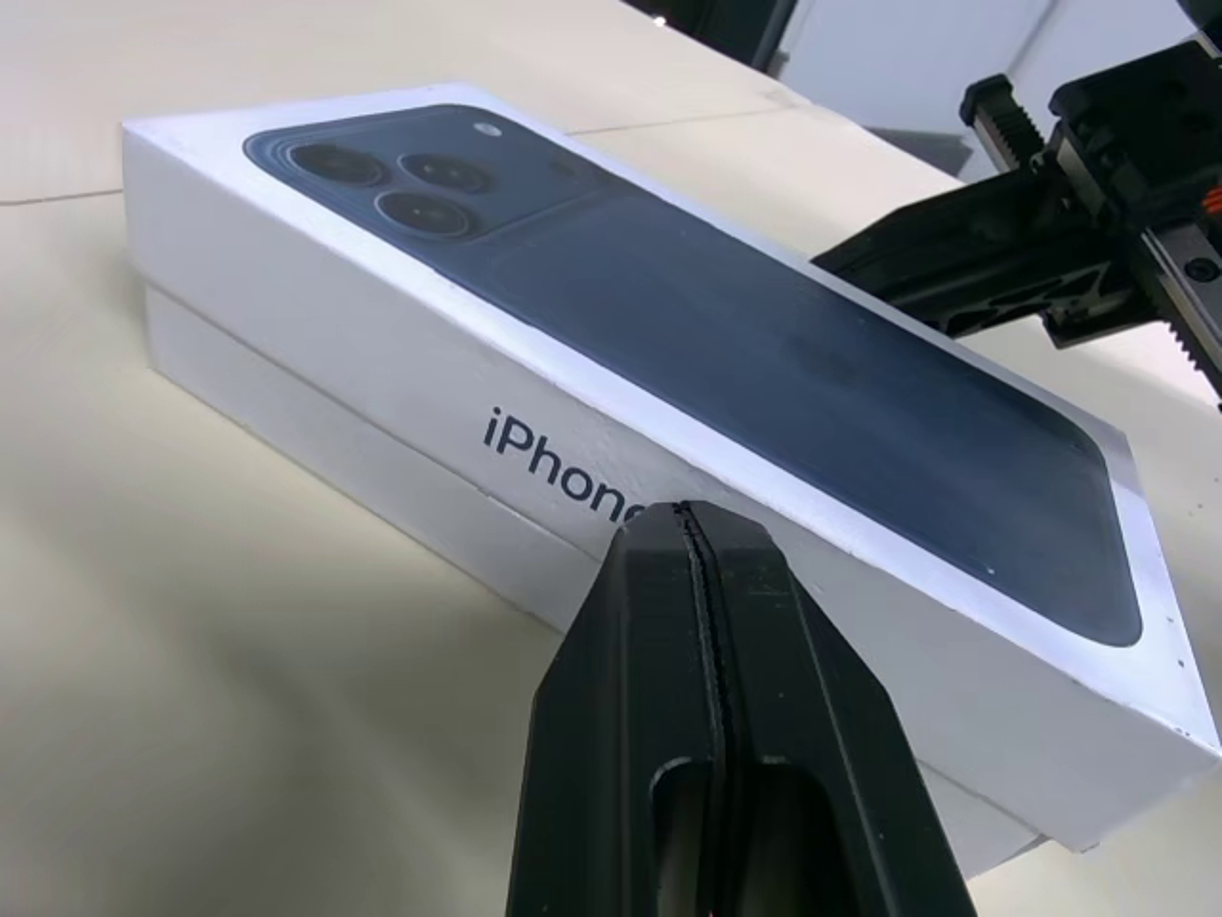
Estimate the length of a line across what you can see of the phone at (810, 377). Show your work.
Actual size ≈ 16.2 cm
Opposite edges: (352, 118), (1125, 556)
Apparent size = sqrt((1125 - 352)^2 + (556 - 118)^2) = 888 px
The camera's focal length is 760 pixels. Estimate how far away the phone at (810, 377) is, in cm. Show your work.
Depth = focal length * actual size / apparent size = 760 * 16.2 / 888 = 13.9 cm
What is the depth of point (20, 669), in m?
0.104
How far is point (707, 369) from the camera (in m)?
0.120
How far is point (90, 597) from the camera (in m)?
0.114
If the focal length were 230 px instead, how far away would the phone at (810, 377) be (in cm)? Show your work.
Depth = focal length * actual size / apparent size = 230 * 16.2 / 888 = 4.2 cm
